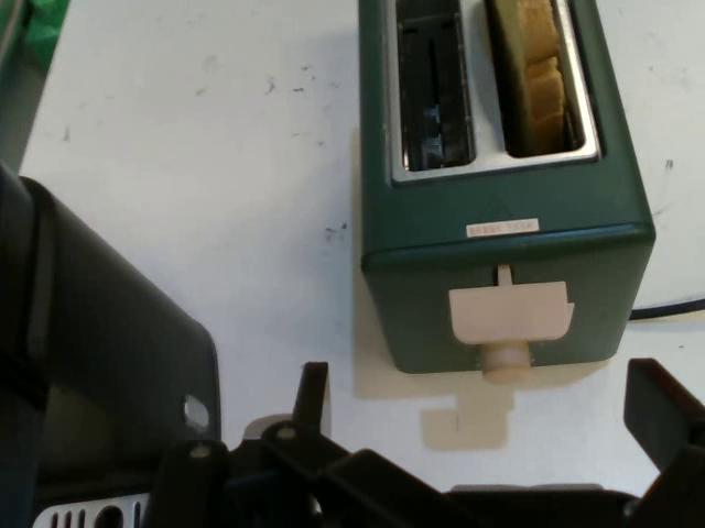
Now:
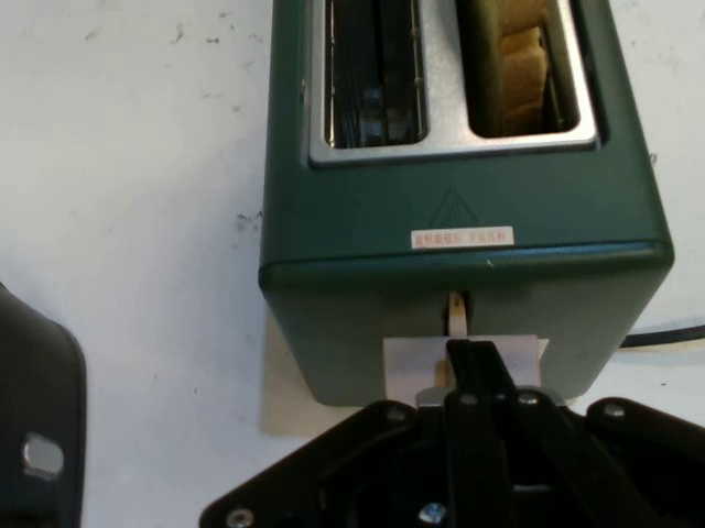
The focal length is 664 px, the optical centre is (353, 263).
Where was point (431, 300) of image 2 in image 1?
[484, 274]
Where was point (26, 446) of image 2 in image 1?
[186, 404]
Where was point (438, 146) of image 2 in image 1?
[484, 166]
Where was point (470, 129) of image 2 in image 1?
[507, 152]
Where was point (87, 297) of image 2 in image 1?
[213, 298]
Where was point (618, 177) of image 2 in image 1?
[613, 180]
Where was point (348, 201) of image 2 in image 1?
[421, 207]
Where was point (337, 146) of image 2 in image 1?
[410, 169]
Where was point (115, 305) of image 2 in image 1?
[234, 303]
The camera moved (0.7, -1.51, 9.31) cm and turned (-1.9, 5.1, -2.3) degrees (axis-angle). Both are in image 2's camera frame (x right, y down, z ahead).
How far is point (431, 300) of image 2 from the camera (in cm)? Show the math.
Same point in image 1: (484, 274)
Lens distortion: small
With the camera's turn undone = (484, 274) rotated by (1.9, -5.1, 2.3) degrees = (423, 256)
Parallax in y = 256 - 300 = -44 px
Pixels from centre = 256 - 263 = -7 px
Depth = (focal length * move down - pixels from centre * move ahead) / parallax = (664 * (-1.51) - (-7) * 9.31) / (-44) = (-1002.64 - (-65.17)) / (-44) = -937.47 / (-44) = 21.3 cm
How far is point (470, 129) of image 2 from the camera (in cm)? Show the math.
Same point in image 1: (507, 152)
Lens distortion: small
With the camera's turn undone = (507, 152) rotated by (1.9, -5.1, 2.3) degrees = (451, 136)
Parallax in x = 451 - 470 = -19 px
Pixels from centre = 451 - 353 = 98 px
Depth = (focal length * move right - pixels from centre * move ahead) / parallax = (664 * 0.7 - 98 * 9.31) / (-19) = (464.8 - 912.38) / (-19) = -447.58 / (-19) = 23.6 cm
